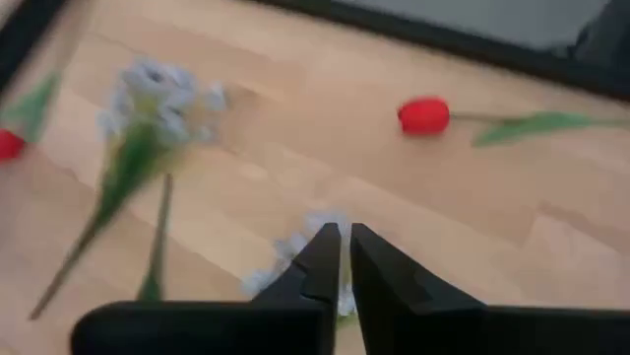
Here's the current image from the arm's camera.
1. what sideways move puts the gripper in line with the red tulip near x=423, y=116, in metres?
right: 0.09 metres
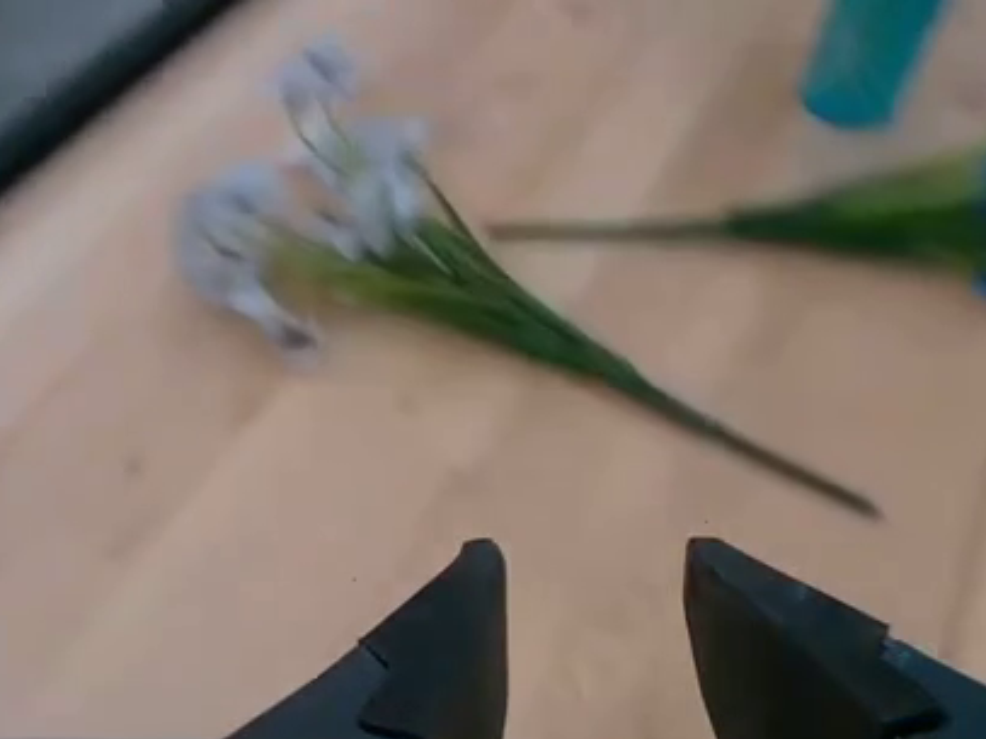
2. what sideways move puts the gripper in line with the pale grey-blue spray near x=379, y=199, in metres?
left: 0.08 metres
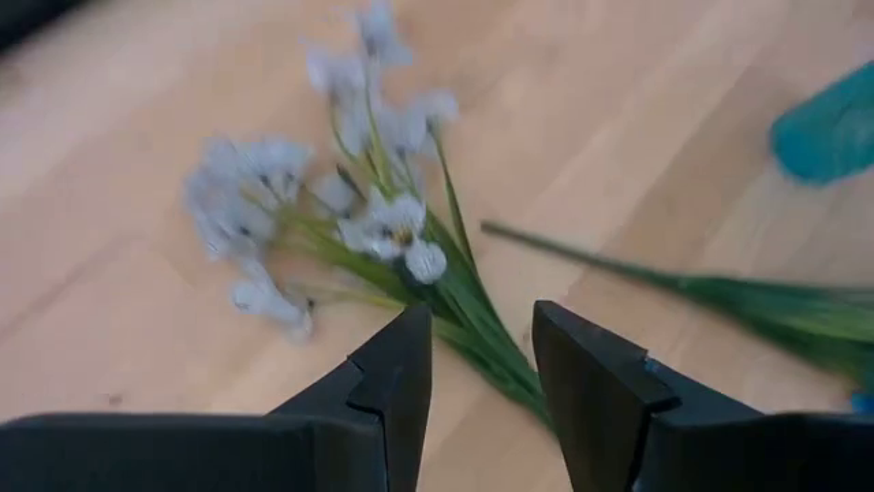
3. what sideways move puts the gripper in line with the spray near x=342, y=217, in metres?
left: 0.06 metres
